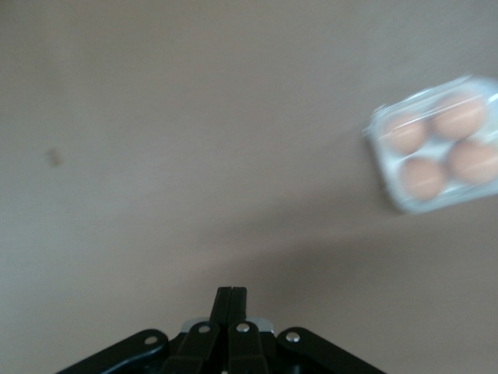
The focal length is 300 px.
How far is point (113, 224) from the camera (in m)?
0.477
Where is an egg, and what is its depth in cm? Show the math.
Location: (472, 160)
Edges: (472, 140), (472, 183)
Size in pixels = 183 - 140 = 43 px
Real size ≈ 3.7 cm
Distance = focal length × real size / size in pixels = 300 × 3.7 / 43 = 25.8 cm
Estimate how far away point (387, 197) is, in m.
0.332
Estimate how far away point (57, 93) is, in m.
0.470
